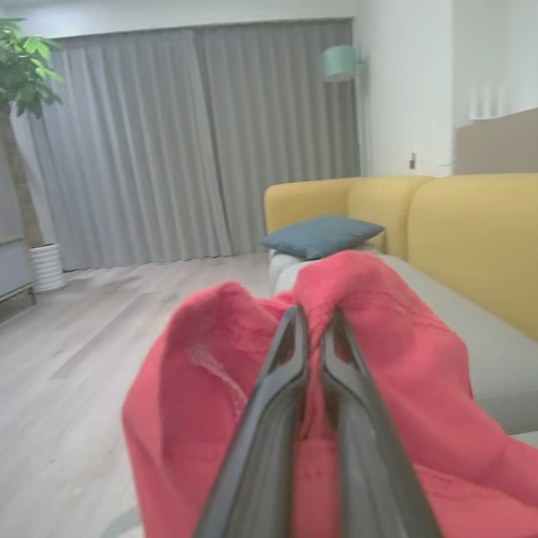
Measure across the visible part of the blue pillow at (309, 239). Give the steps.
Real size ~ 50.8 cm
Opposite edges: (274, 249), (372, 223)
Size in the image = sqrt((372 - 274)**2 + (249 - 223)**2) = 101 px
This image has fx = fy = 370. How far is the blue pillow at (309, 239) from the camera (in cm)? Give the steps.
Depth = focal length * real size / size in the image = 370 * 50.8 / 101 = 186.1 cm
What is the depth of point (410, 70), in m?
2.148
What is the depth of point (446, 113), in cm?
178.8
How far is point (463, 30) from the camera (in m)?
1.639
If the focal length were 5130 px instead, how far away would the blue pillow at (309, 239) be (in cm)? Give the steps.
Depth = focal length * real size / size in the image = 5130 * 50.8 / 101 = 2580.2 cm
